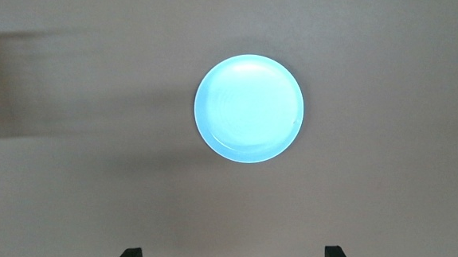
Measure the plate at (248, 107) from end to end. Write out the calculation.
Actual size ≈ 18.6 cm
Opposite edges: (193, 108), (303, 108)
Apparent size = 303 - 193 = 110 px
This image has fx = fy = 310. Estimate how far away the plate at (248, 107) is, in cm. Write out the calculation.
Distance = focal length * actual size / apparent size = 310 * 18.6 / 110 = 52.4 cm
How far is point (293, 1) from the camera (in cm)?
49.0
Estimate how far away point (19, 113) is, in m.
0.52
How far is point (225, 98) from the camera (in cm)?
52.5
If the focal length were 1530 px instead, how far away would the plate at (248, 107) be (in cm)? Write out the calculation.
Distance = focal length * actual size / apparent size = 1530 * 18.6 / 110 = 258.7 cm
